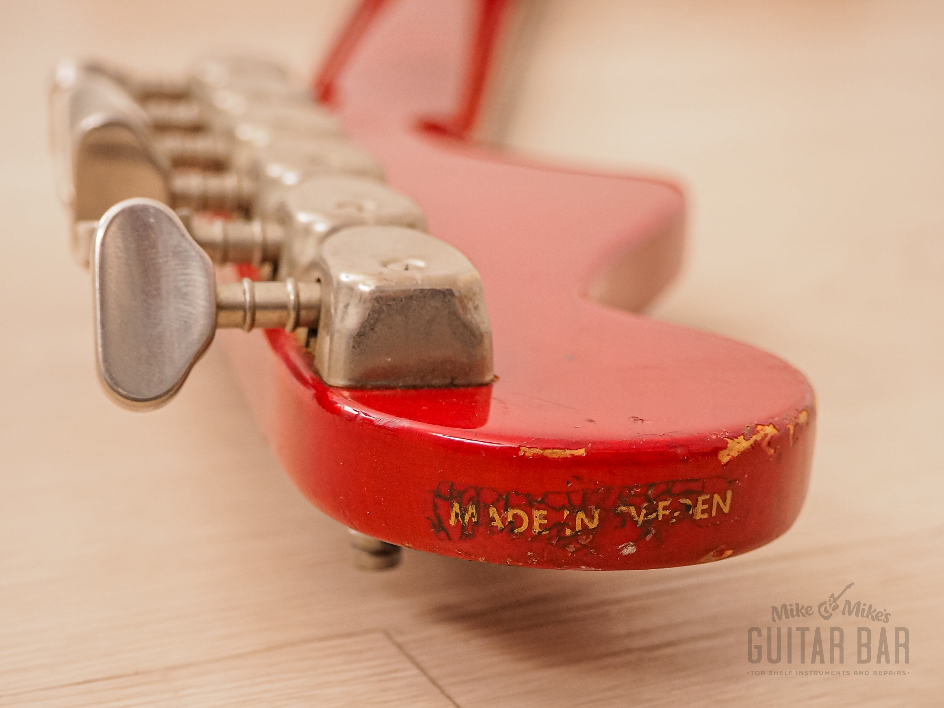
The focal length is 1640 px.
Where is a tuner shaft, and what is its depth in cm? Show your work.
Location: (267, 304)
Edge pixels: (216, 305), (320, 303)
Span in the image = sqrt((320 - 216)^2 + (305 - 303)^2) = 104 px
Physical span ≈ 1.1 cm
Distance from the camera = focal length * physical span / span in the image = 1640 * 1.1 / 104 = 17.3 cm
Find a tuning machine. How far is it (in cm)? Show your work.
Location: (349, 306)
Edge pixels: (94, 297), (485, 317)
Span in the image = sqrt((485 - 94)^2 + (317 - 297)^2) = 392 px
Physical span ≈ 4.2 cm
Distance from the camera = focal length * physical span / span in the image = 1640 * 4.2 / 392 = 17.6 cm
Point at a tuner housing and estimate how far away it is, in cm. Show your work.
Location: (399, 313)
Edge pixels: (318, 265), (492, 365)
Span in the image = sqrt((492 - 318)^2 + (365 - 265)^2) = 201 px
Physical span ≈ 2.2 cm
Distance from the camera = focal length * physical span / span in the image = 1640 * 2.2 / 201 = 18.0 cm
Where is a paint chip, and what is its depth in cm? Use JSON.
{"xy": [551, 452], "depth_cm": 16.4}
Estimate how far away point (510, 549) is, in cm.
16.7
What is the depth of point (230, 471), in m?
0.226
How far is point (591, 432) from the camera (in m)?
0.167
